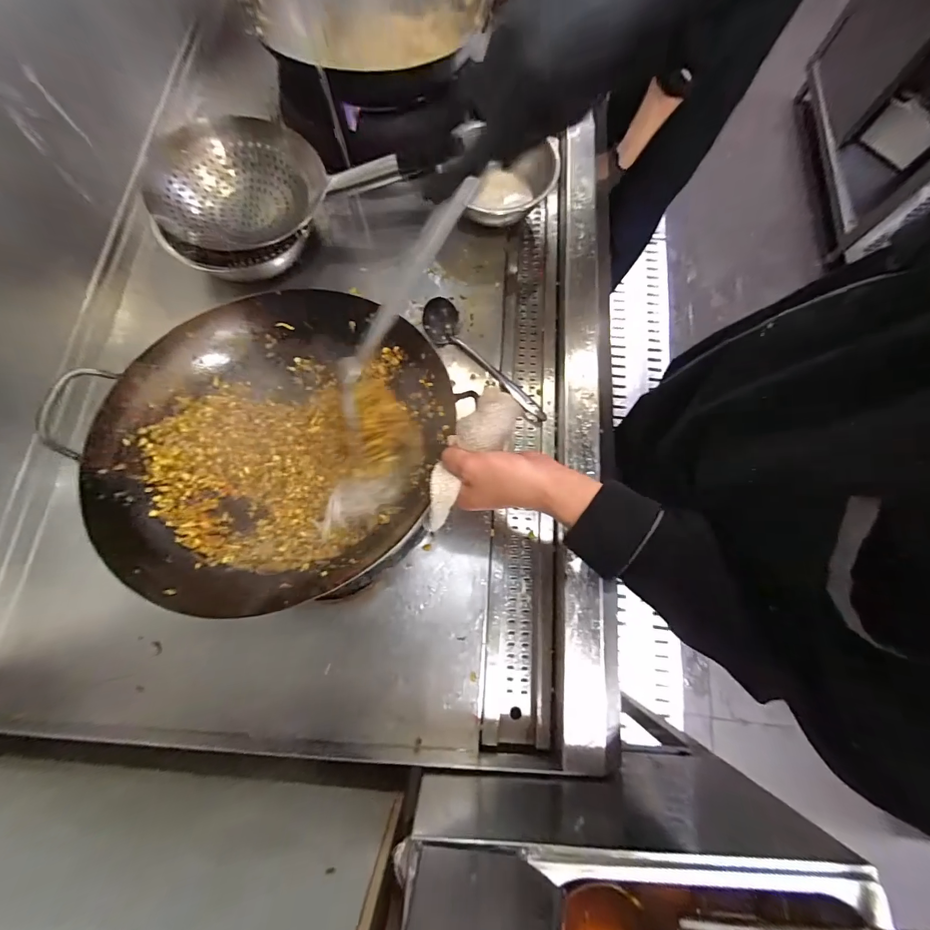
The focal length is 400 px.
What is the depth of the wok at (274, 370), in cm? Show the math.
Edge pixels: (86, 536), (449, 374)
Actual size ≈ 47.5 cm
Size in pixels = sqrt((449 - 86)^2 + (536 - 374)^2) = 398 px
Distance = focal length * actual size / size in pixels = 400 * 47.5 / 398 = 47.7 cm
